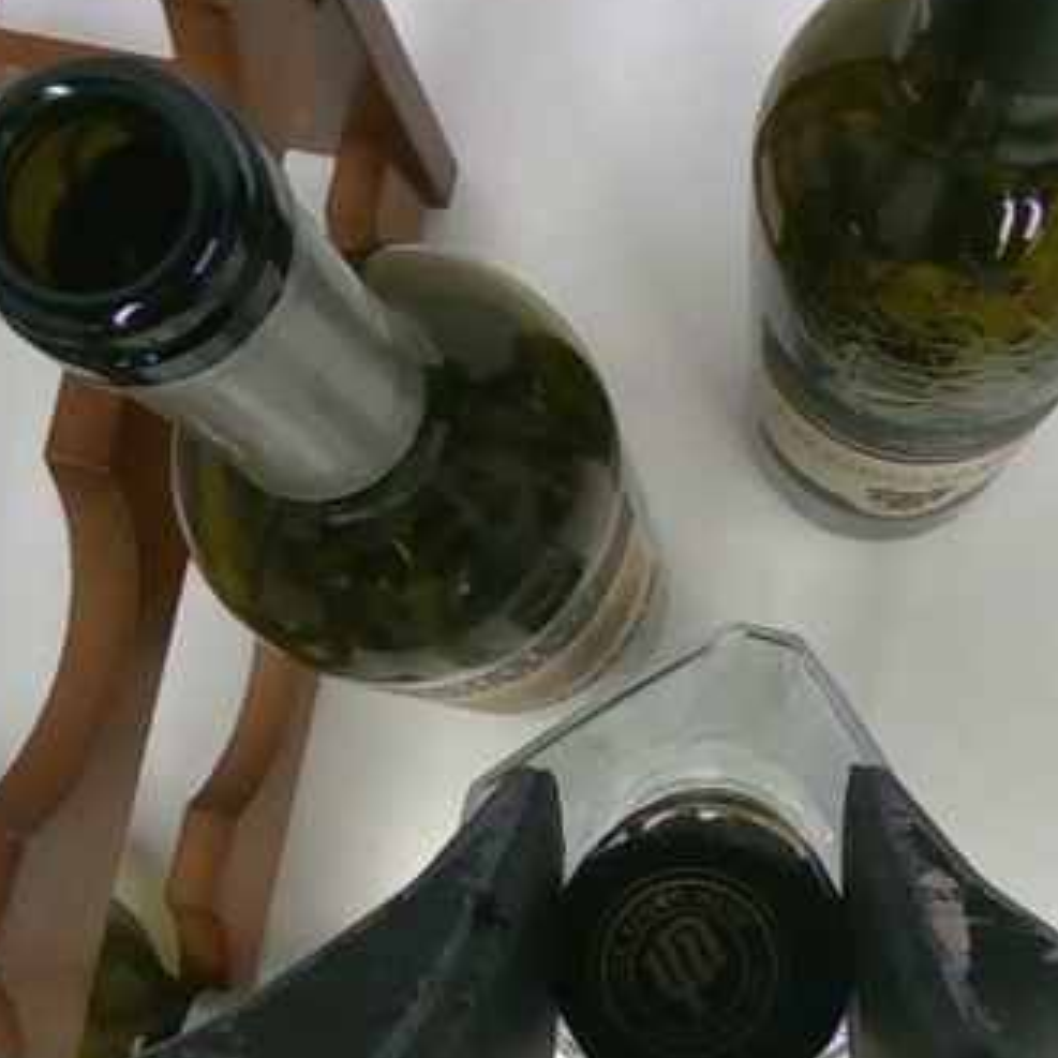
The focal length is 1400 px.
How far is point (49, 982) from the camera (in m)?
0.28
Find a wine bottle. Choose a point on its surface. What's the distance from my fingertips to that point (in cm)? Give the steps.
Where the fingertips would meet: at (705, 799), depth ≈ 14.9 cm
Wine bottle: at (413, 522), depth ≈ 20.7 cm
Ahead = object depth - fingertip depth = 20.7 - 14.9 = 5.8 cm
Right of the fingertips ≈ -4.4 cm
Down from the fingertips ≈ -3.4 cm
Straight-line distance = √(ahead² + right² + down²) = √(5.8² + (-4.4)² + (-3.4)²) = 8.0 cm
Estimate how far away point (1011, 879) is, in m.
0.40
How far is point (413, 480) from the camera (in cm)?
20.2
